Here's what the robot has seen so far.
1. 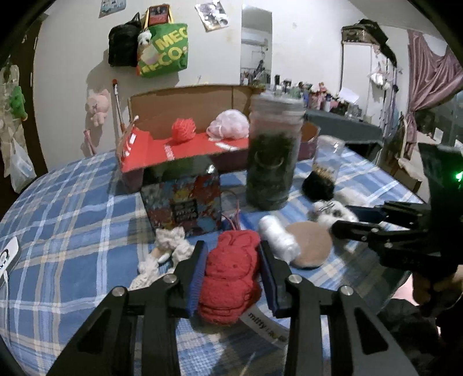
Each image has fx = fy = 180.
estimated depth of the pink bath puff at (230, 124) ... 0.40 metres
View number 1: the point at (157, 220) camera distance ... 0.15 metres
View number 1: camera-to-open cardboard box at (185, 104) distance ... 0.41 metres
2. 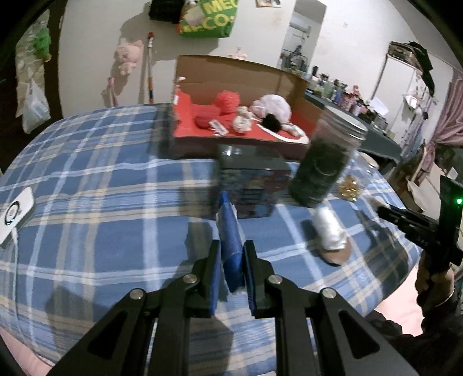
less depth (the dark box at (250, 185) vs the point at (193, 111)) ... the dark box at (250, 185)
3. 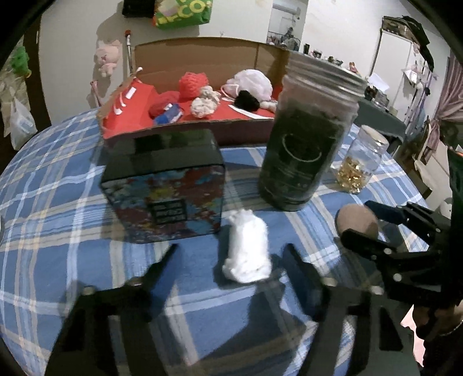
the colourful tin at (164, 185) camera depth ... 0.09 metres
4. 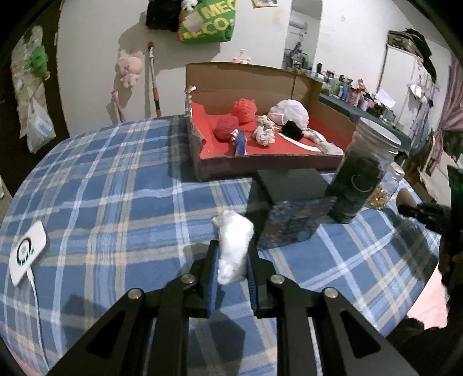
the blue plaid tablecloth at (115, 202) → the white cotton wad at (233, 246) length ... 0.17 metres
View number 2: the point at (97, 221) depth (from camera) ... 0.15 metres
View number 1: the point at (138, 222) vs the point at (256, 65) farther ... the point at (256, 65)
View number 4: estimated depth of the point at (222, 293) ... 0.13 metres
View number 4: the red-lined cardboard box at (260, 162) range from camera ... 0.22 metres
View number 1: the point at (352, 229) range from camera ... 0.14 metres
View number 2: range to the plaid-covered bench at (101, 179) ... 0.18 metres
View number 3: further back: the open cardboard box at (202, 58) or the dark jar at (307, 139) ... the open cardboard box
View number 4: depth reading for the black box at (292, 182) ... 0.14 metres
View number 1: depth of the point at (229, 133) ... 0.41 metres
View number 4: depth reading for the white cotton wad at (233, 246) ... 0.11 metres
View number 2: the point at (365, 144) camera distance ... 0.96 metres
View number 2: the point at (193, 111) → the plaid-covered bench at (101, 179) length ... 0.26 metres
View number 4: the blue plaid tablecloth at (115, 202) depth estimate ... 0.19 metres
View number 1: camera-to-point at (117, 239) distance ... 0.16 metres
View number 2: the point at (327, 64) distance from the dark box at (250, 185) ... 1.73 metres
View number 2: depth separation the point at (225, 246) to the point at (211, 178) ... 0.11 metres
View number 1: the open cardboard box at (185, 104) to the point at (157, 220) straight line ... 0.39 metres
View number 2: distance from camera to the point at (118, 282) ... 0.12 metres
